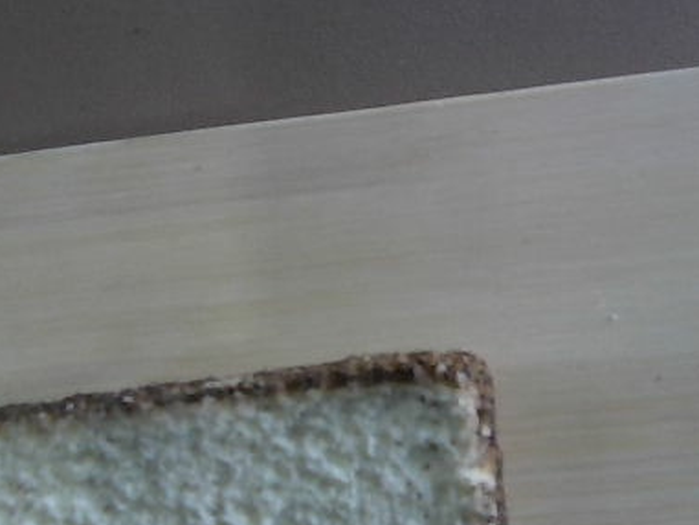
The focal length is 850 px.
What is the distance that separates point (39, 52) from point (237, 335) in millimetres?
85

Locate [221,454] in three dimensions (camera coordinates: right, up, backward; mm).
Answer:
(-24, -36, -162)

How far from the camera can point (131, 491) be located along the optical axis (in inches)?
6.51

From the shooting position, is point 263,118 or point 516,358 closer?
point 516,358

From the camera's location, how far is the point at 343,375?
15.7cm

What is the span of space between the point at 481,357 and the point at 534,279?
1.8cm

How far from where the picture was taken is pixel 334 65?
0.189m

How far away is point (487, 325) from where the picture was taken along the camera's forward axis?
0.165 metres

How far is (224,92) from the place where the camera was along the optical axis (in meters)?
0.193

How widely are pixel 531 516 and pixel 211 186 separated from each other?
9.2 centimetres

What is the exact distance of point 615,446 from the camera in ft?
0.521

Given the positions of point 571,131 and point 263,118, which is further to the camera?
point 263,118

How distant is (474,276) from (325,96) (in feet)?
0.179

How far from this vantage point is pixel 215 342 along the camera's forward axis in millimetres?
176

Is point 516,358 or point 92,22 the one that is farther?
point 92,22

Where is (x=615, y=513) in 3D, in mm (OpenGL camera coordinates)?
(51, -48, -158)

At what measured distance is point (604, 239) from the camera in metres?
0.161

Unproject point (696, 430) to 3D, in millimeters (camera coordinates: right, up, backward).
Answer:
(66, -32, -156)

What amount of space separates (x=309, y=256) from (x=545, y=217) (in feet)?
0.158

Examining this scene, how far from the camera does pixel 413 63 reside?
185mm
